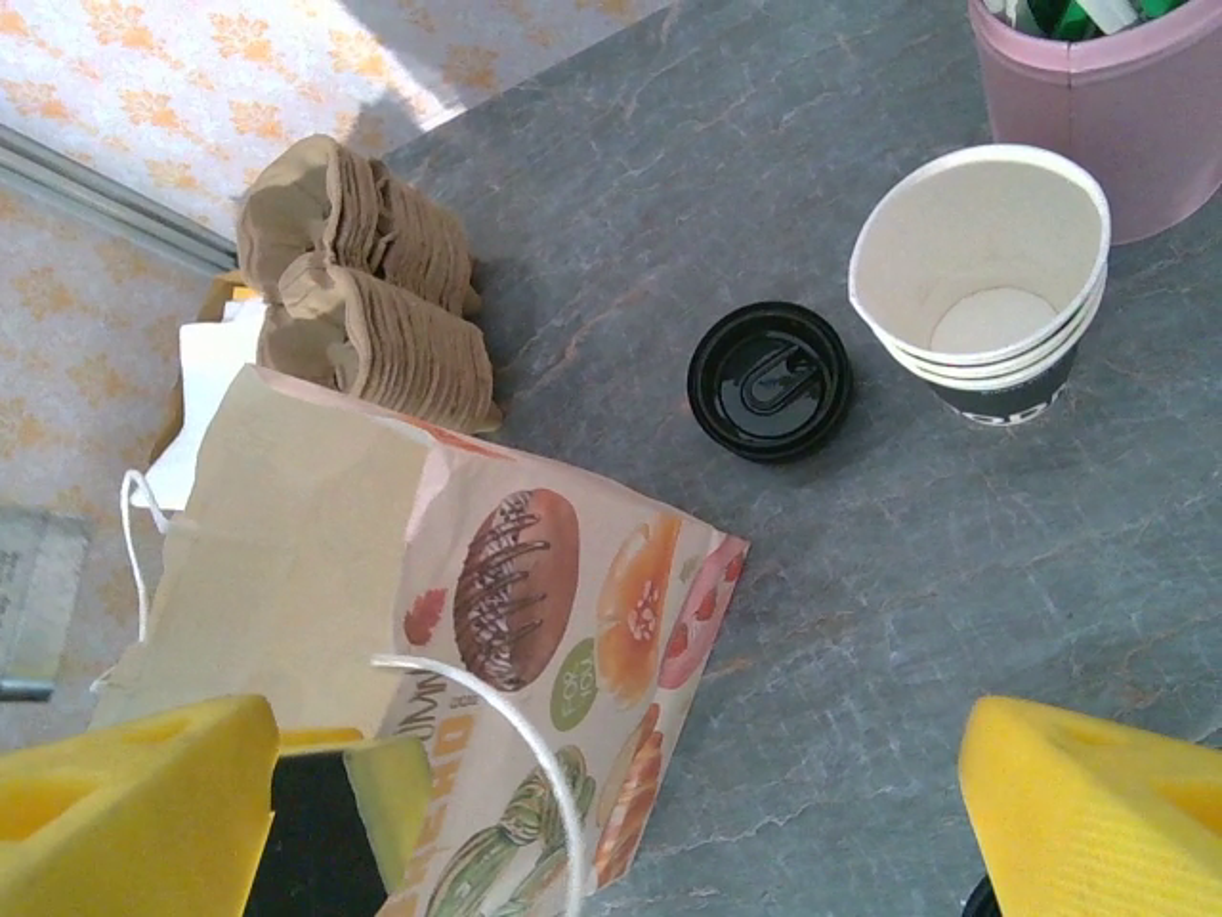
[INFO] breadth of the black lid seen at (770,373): 88 millimetres.
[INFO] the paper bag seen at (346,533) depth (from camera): 248 millimetres.
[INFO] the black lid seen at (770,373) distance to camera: 433 millimetres.
